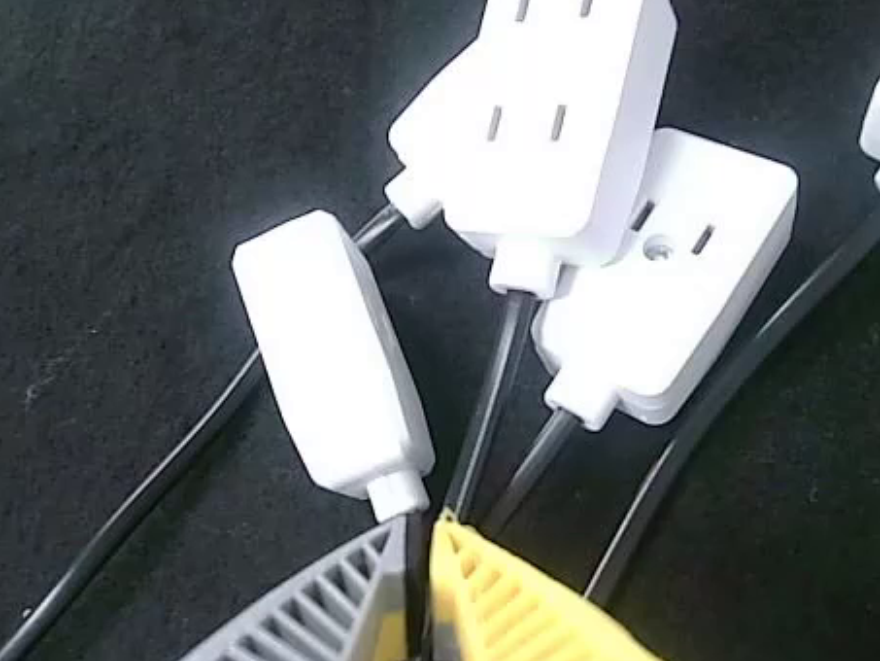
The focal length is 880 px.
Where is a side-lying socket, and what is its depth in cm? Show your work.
Location: (331, 364)
Opposite edges: (282, 225), (378, 481)
Size in pixels = √((378 - 282)² + (481 - 225)²) = 273 px
True size ≈ 5.2 cm
Distance from the camera = focal length × true size / size in pixels = 880 × 5.2 / 273 = 16.8 cm
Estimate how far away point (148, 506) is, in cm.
18.8
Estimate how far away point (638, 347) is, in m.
0.152
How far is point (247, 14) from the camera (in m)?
0.231
